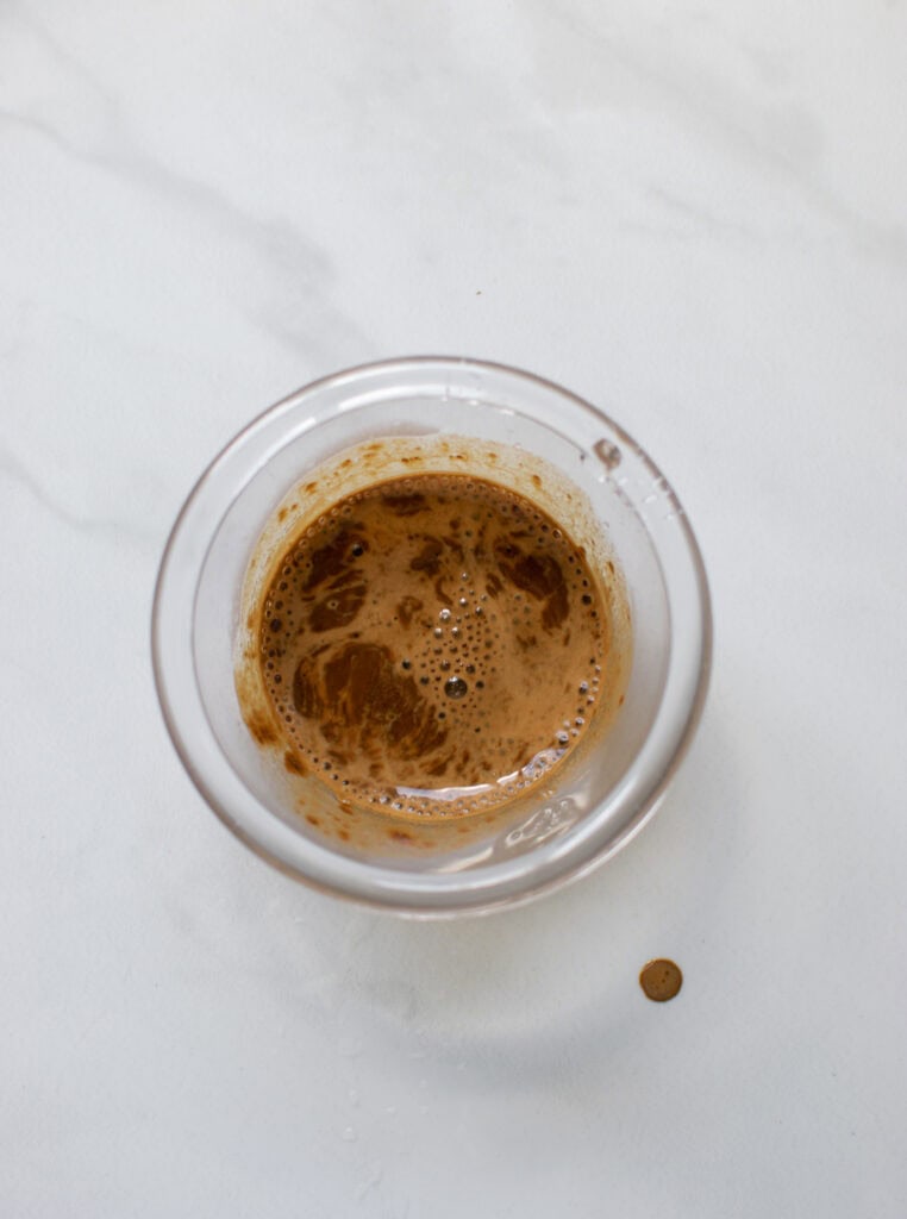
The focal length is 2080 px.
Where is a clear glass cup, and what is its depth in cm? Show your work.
Location: (552, 806)
Edges: (192, 494), (669, 771)
Size in the image = sqrt((669 - 192)^2 + (771 - 494)^2) = 552 px
Physical size ≈ 8.5 cm
Depth = focal length * physical size / size in the image = 2080 * 8.5 / 552 = 32.0 cm
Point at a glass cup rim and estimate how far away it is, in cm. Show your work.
Location: (298, 844)
Edges: (175, 526), (629, 839)
Size in the image = sqrt((629 - 175)^2 + (839 - 526)^2) = 551 px
Physical size ≈ 8.3 cm
Depth = focal length * physical size / size in the image = 2080 * 8.3 / 551 = 31.3 cm
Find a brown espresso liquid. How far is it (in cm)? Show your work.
Location: (435, 645)
Edges: (266, 689), (607, 601)
Size in the image = sqrt((607 - 266)^2 + (689 - 601)^2) = 352 px
Physical size ≈ 5.6 cm
Depth = focal length * physical size / size in the image = 2080 * 5.6 / 352 = 33.1 cm
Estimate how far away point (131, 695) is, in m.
0.34
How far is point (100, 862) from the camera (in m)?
0.34
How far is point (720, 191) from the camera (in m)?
0.34
